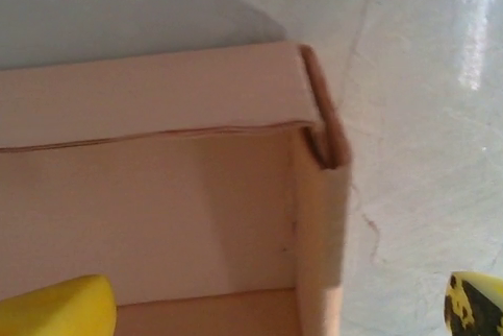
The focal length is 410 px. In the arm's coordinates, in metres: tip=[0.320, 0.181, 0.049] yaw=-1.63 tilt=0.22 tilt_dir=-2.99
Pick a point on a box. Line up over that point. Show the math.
Box: at (180, 175)
Going straight down, the gripper lands at: (271, 182)
Error right in the picture ≈ -0.026 m
Error up in the picture ≈ 0.005 m
Picture right, in the arm's axes = (cos(yaw), sin(yaw)) = (cos(-1.63), sin(-1.63)) = (-0.059, -0.998)
Picture up, in the arm's axes = (-sin(yaw), cos(yaw)) = (0.998, -0.059)
Move = error right × picture right + error up × picture up = -0.026 × (-0.059, -0.998) + 0.005 × (0.998, -0.059) = (0.007, 0.026) m
Target = tip + move = (0.320, 0.181) + (0.007, 0.026) = (0.327, 0.207) m
Distance to move = √(0.007² + 0.026²) = 0.027 m
Lined up already (within 0.02 m)? 0.027 ≥ 0.02, so no
